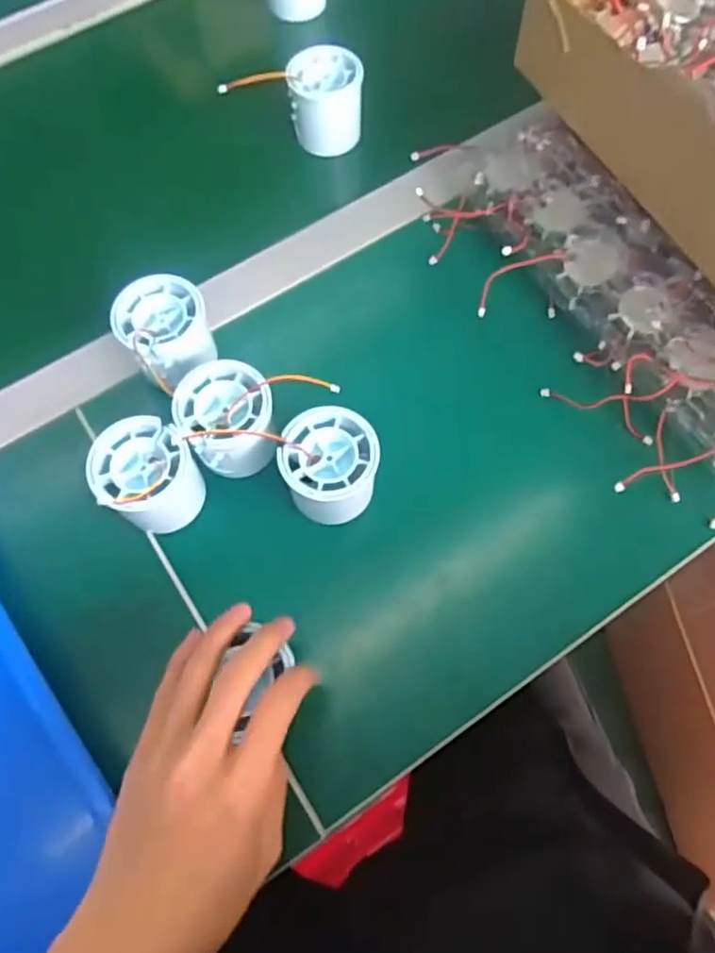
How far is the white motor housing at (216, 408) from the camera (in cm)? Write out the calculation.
Edges: (223, 358), (223, 477)
Actual span ≈ 7.2 cm
Apparent span = 477 - 358 = 119 px
Focal length ≈ 650 px
Distance from the camera = focal length × actual span / apparent span = 650 × 7.2 / 119 = 39.3 cm
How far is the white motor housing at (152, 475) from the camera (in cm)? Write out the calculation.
Edges: (85, 476), (203, 477)
Actual span ≈ 7.0 cm
Apparent span = √((203 - 85)² + (477 - 476)²) = 118 px
Distance from the camera = focal length × actual span / apparent span = 650 × 7.0 / 118 = 38.6 cm
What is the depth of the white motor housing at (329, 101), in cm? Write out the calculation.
Edges: (324, 45), (325, 158)
Actual span ≈ 8.7 cm
Apparent span = √((325 - 324)² + (158 - 45)²) = 113 px
Distance from the camera = focal length × actual span / apparent span = 650 × 8.7 / 113 = 50.0 cm
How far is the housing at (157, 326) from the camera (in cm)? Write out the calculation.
Edges: (133, 281), (197, 366)
Actual span ≈ 6.9 cm
Apparent span = √((197 - 133)² + (366 - 281)²) = 106 px
Distance from the camera = focal length × actual span / apparent span = 650 × 6.9 / 106 = 42.3 cm
